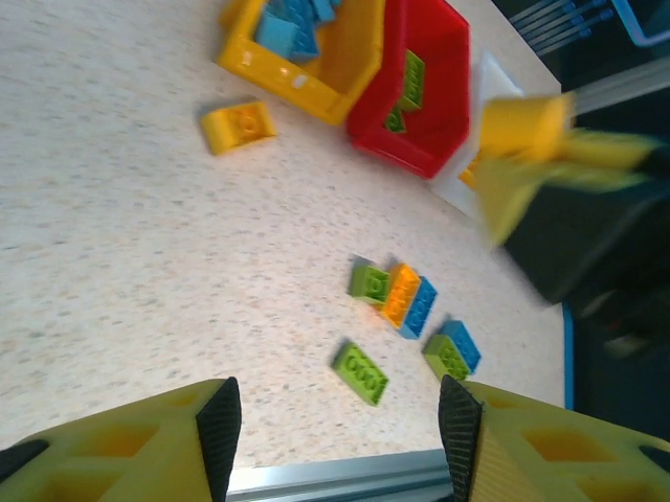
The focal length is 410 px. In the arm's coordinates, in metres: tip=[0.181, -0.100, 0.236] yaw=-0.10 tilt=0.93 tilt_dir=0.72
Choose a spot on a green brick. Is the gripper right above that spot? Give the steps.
Green brick: pixel (352, 365)
Where the gripper would land: (104, 341)
Offset right in the image ≈ 0.214 m
Offset up in the image ≈ -0.030 m
Image right, in the arm's axes = (cos(yaw), sin(yaw)) = (cos(-0.10), sin(-0.10)) = (0.995, -0.100)
Image up, in the arm's axes = (-sin(yaw), cos(yaw)) = (0.100, 0.995)
Move = offset right × image right + offset up × image up = 0.214 × (0.995, -0.100) + (-0.030) × (0.100, 0.995) = (0.210, -0.051) m
New position = tip + move = (0.181, -0.100) + (0.210, -0.051) = (0.391, -0.151) m
Length of the move = √(0.210² + (-0.051)²) = 0.216 m
Lined up (within 0.02 m)? 0.216 ≥ 0.02, so no
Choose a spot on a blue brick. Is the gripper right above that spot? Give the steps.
Blue brick: pixel (424, 298)
Where the gripper would land: (104, 341)
Offset right in the image ≈ 0.311 m
Offset up in the image ≈ 0.036 m
Image right, in the arm's axes = (cos(yaw), sin(yaw)) = (cos(-0.10), sin(-0.10)) = (0.995, -0.100)
Image up, in the arm's axes = (-sin(yaw), cos(yaw)) = (0.100, 0.995)
Move = offset right × image right + offset up × image up = 0.311 × (0.995, -0.100) + 0.036 × (0.100, 0.995) = (0.313, 0.005) m
New position = tip + move = (0.181, -0.100) + (0.313, 0.005) = (0.494, -0.095) m
Length of the move = √(0.313² + 0.005²) = 0.313 m
Lined up (within 0.02 m)? 0.313 ≥ 0.02, so no
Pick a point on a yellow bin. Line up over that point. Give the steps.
Yellow bin: pixel (325, 86)
Where the gripper would land: (104, 341)
Offset right in the image ≈ 0.142 m
Offset up in the image ≈ 0.213 m
Image right, in the arm's axes = (cos(yaw), sin(yaw)) = (cos(-0.10), sin(-0.10)) = (0.995, -0.100)
Image up, in the arm's axes = (-sin(yaw), cos(yaw)) = (0.100, 0.995)
Move = offset right × image right + offset up × image up = 0.142 × (0.995, -0.100) + 0.213 × (0.100, 0.995) = (0.163, 0.198) m
New position = tip + move = (0.181, -0.100) + (0.163, 0.198) = (0.344, 0.098) m
Length of the move = √(0.163² + 0.198²) = 0.256 m
Lined up already (within 0.02 m)? 0.256 ≥ 0.02, so no
